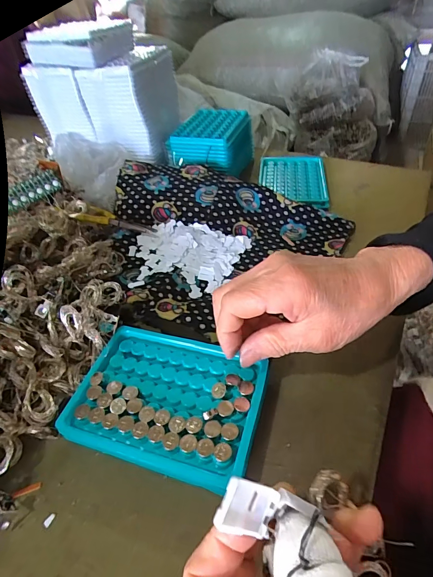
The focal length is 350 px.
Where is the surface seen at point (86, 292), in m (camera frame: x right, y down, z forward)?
(-0.123, 0.003, 0.326)

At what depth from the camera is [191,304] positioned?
1.075ft

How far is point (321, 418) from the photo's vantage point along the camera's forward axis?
25.7cm

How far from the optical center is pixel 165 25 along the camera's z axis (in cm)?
209.8

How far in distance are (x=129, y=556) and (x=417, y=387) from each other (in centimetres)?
29.2

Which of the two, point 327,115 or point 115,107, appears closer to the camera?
point 115,107

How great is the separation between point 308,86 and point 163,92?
3.918 feet

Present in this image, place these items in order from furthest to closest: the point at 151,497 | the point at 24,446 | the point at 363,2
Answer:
the point at 363,2
the point at 24,446
the point at 151,497

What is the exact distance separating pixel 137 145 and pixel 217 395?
399mm

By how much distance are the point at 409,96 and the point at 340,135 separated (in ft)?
3.82

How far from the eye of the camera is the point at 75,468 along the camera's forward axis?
24.0 cm

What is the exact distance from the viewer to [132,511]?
8.64 inches

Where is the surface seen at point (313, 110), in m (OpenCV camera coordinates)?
(0.427, -0.788, 1.526)

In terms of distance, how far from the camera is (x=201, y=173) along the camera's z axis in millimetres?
454

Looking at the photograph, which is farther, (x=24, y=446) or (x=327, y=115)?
(x=327, y=115)

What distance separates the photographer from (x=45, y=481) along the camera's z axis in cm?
23.6

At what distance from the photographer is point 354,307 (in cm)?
21.5

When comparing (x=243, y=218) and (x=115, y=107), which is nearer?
(x=243, y=218)

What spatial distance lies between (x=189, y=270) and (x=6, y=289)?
0.559ft

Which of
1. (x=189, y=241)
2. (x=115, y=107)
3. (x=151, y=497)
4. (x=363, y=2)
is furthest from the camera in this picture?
(x=363, y=2)

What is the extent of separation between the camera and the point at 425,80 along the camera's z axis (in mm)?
2248

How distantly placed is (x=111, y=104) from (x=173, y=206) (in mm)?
180

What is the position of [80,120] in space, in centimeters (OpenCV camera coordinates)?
(-19.7, -24.4, 50.1)
